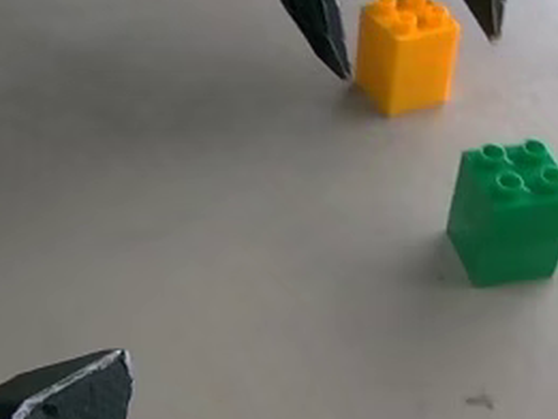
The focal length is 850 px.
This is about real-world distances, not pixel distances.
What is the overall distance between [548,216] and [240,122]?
137 millimetres

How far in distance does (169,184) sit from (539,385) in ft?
0.502

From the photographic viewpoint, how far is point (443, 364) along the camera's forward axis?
0.849ft

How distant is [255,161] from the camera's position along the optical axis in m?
0.333

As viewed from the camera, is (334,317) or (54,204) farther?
(54,204)

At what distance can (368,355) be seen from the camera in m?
0.261

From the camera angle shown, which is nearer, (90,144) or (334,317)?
(334,317)

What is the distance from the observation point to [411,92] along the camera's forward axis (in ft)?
1.166

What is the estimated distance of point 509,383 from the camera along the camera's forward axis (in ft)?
0.830

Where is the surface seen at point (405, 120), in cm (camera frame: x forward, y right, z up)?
(35.6, 5.3, 3.7)

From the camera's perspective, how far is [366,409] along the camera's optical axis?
0.245m

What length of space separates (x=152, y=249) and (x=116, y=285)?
0.81 inches

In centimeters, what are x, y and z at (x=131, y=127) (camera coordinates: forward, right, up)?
(34.7, -5.8, 3.2)

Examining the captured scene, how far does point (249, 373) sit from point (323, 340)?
0.087ft

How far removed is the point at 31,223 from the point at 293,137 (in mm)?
107

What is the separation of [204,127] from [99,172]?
0.156 ft

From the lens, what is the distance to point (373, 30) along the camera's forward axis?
0.346 meters

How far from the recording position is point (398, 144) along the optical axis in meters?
0.344

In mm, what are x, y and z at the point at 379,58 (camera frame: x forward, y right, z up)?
(350, 42, 62)

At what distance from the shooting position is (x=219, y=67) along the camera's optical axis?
38.1 cm
